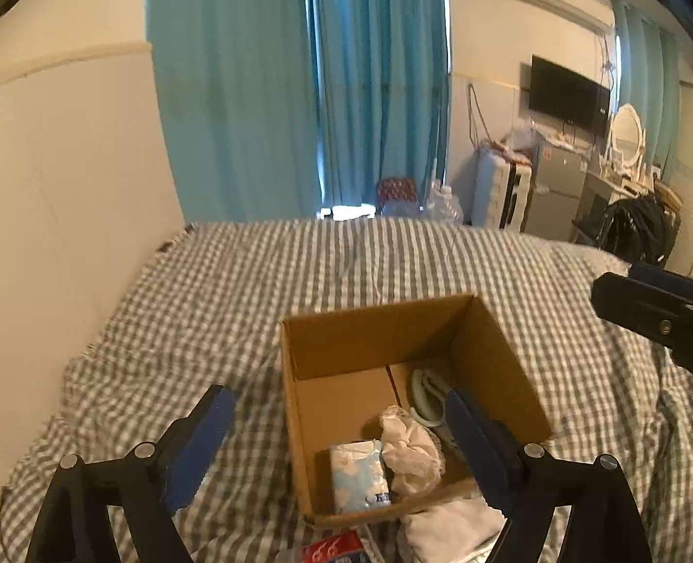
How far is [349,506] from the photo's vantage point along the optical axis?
0.21m

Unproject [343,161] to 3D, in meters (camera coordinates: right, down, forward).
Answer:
(-0.022, -0.911, 2.141)

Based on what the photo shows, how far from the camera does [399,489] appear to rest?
8.86 inches

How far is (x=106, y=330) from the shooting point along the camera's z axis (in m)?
0.38

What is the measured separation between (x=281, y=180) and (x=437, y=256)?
110.5 centimetres

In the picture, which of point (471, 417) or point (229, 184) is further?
point (229, 184)

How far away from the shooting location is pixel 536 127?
1.57m

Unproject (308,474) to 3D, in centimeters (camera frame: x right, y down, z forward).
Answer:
(-3.8, 19.2, 25.2)

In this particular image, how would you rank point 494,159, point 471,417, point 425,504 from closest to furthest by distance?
point 471,417, point 425,504, point 494,159

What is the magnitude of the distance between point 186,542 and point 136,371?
254 mm

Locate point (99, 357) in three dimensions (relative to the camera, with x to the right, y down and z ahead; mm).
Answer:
(-389, 109, 339)

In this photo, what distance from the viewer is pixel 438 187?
160.5 cm

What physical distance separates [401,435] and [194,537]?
0.24m

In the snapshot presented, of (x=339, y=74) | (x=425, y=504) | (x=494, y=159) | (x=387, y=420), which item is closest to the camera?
(x=425, y=504)

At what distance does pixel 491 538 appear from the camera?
16.9 cm

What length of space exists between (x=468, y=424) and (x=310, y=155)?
2011 millimetres

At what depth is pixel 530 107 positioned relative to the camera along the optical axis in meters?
1.53

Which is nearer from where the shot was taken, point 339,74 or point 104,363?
point 104,363

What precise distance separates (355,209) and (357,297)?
1.99 meters

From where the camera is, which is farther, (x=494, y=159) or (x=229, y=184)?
(x=494, y=159)

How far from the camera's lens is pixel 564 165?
142.2cm

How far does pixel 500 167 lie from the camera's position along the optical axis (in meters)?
1.52

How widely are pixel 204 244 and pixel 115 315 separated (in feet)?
0.81
